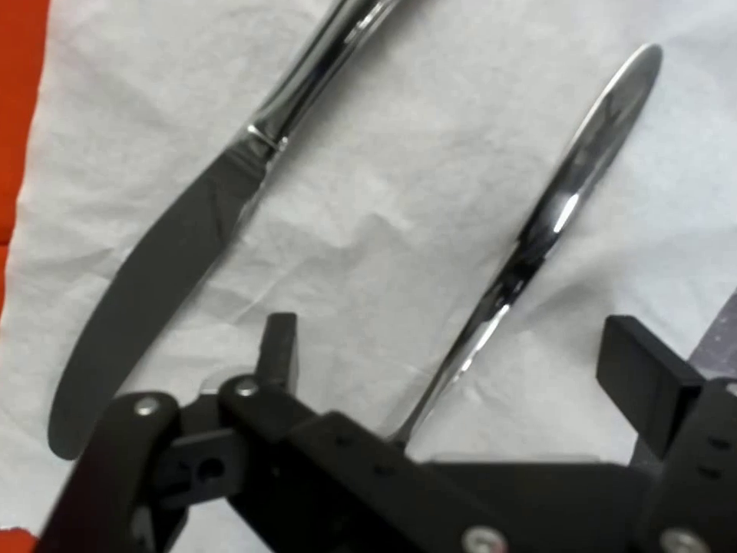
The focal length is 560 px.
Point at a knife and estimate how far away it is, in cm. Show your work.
Position in the image: (170, 262)
Endpoints: (182, 194), (235, 233)
Size in pixels = √((235 − 182)² + (233 − 194)²) = 66 px
Physical size ≈ 1.8 cm
Depth = focal length × physical size ÷ size in pixels = 560 × 1.8 ÷ 66 = 15.3 cm
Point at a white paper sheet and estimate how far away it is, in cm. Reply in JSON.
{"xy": [408, 179], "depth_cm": 15.6}
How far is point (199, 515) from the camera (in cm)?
19.5
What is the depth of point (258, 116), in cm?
15.1
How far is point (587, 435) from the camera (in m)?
0.178
